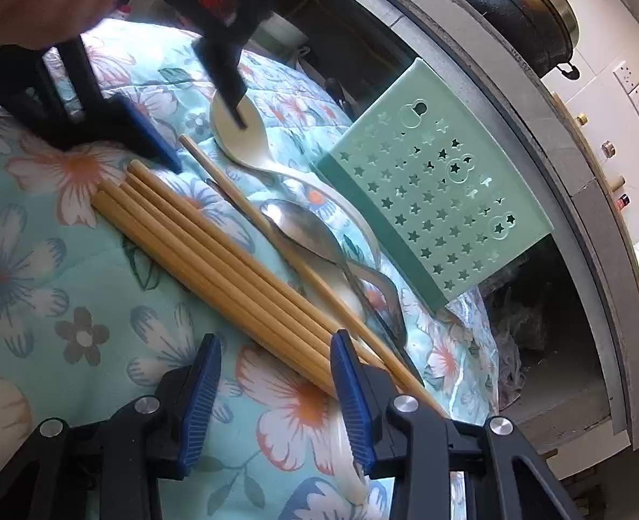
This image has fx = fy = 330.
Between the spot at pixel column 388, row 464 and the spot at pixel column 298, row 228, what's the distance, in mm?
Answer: 135 mm
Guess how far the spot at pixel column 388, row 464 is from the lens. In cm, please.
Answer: 6.7 cm
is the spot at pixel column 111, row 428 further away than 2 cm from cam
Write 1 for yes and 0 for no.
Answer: 1
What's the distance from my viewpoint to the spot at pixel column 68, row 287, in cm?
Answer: 8.0 cm
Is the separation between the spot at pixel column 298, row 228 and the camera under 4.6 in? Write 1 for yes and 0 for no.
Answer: 0
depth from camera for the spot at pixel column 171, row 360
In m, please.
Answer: 0.097 m
